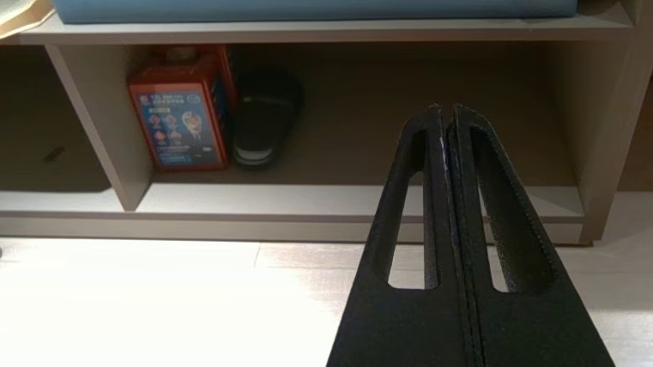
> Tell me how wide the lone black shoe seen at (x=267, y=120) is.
4.5 inches.
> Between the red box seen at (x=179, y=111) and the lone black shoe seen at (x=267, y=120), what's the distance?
6.3 inches.
